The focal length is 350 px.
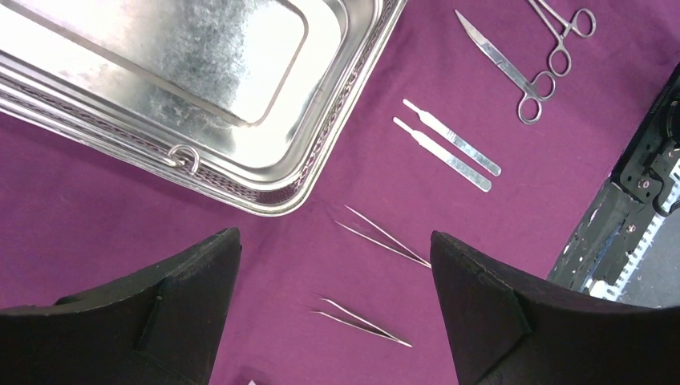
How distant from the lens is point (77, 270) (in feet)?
0.801

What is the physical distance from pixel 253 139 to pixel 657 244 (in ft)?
1.666

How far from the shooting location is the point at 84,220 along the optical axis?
0.786ft

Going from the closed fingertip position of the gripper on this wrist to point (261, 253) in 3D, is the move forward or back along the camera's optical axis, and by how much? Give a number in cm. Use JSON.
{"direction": "forward", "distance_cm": 13.1}

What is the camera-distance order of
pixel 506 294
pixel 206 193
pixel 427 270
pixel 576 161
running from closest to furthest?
pixel 506 294
pixel 206 193
pixel 427 270
pixel 576 161

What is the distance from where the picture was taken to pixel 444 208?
12.89 inches

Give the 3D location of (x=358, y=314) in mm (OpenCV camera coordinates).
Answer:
(17, 110, 319)

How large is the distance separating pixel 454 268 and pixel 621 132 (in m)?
0.387

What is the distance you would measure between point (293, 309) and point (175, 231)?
0.117 meters

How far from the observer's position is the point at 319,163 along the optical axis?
0.705 ft

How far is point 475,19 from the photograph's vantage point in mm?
298

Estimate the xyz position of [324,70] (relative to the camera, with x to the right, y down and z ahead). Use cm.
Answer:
(-1.2, -9.6, 26.5)

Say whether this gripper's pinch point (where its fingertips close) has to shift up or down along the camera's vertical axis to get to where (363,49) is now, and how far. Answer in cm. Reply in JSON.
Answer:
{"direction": "up", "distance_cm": 11.0}

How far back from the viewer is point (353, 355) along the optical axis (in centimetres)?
32.6

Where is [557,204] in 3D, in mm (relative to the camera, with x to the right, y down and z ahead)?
(234, 10, 369)

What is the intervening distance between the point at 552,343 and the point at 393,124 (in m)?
0.246

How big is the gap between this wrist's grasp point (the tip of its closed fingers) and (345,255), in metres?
0.158

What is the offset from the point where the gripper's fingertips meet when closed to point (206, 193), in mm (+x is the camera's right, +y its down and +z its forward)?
(-74, -19, 48)

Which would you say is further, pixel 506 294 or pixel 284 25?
pixel 284 25

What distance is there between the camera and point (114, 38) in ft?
0.726

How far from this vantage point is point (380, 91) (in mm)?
285

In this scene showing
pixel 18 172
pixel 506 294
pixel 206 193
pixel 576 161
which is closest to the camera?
pixel 506 294

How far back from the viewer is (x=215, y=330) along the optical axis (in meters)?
0.119

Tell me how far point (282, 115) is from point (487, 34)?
0.197m

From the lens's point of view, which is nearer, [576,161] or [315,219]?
[315,219]

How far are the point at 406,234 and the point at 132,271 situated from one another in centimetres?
22.6

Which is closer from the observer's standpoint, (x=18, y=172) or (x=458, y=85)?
(x=18, y=172)
